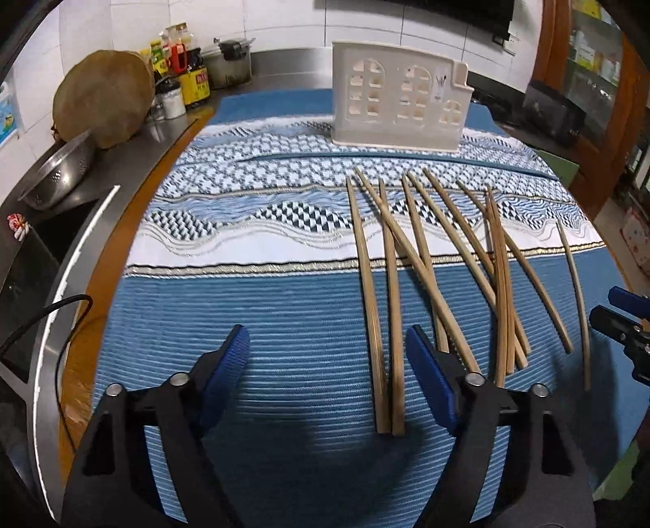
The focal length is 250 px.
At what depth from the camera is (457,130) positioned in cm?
28.9

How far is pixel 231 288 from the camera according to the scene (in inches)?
6.96

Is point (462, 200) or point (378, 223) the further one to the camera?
point (462, 200)

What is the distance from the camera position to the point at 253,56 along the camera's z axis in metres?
0.736

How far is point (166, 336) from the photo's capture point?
149mm

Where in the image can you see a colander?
(57,171)

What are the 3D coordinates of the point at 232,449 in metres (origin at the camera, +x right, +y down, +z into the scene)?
(-0.056, 0.110, 0.108)

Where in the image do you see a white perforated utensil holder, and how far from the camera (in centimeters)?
[400,98], 25.1 centimeters

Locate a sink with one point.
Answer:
[37, 260]

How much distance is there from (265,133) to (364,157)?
0.156m

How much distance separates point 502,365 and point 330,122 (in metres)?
0.399

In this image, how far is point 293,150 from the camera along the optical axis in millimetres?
294

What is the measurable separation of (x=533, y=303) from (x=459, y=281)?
0.084 meters

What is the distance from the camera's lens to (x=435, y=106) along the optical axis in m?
0.258

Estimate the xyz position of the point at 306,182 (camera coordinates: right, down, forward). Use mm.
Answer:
(-22, -84, 254)

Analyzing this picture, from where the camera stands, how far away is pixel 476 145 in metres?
0.353

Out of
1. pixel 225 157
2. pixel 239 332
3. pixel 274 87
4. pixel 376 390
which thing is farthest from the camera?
pixel 274 87

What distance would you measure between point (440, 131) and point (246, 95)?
435 mm

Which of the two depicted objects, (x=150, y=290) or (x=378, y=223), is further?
(x=378, y=223)

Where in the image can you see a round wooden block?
(104,102)

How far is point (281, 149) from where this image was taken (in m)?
0.295
